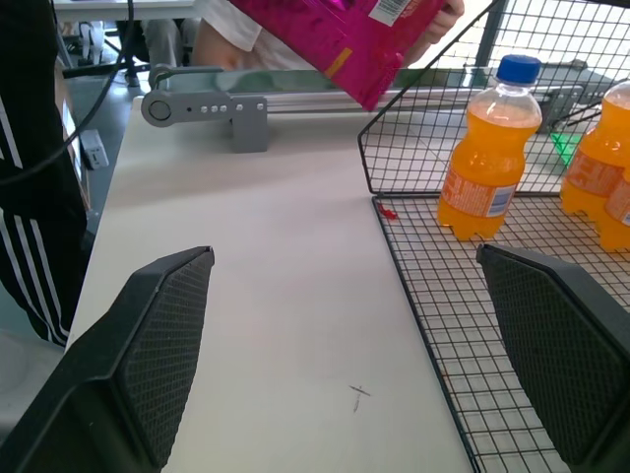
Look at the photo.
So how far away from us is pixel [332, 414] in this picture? 23.7 centimeters
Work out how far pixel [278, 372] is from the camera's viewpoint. 25.8 centimeters
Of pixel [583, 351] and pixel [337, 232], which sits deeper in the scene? pixel [337, 232]
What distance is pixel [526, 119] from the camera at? 30.6 centimeters
